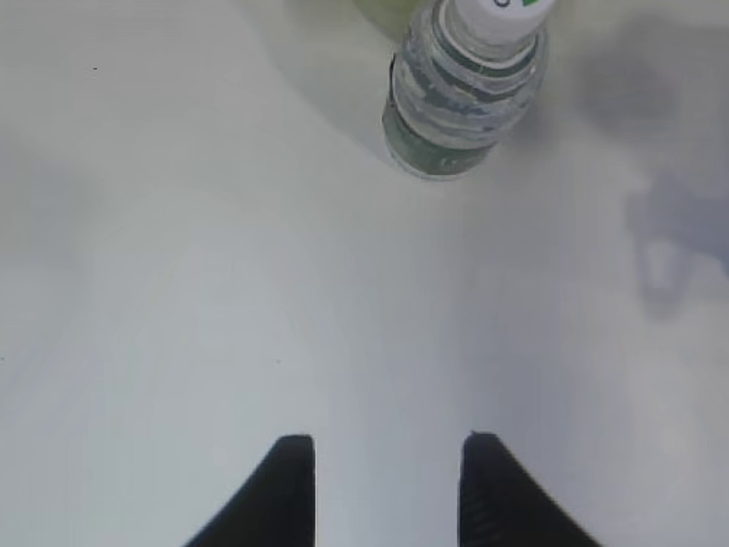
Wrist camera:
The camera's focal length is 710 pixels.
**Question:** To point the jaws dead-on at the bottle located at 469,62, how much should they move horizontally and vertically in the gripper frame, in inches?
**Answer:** 1.2in to the right / 2.5in up.

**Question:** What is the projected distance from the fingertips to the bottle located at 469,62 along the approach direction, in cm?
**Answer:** Approx. 16.7cm.

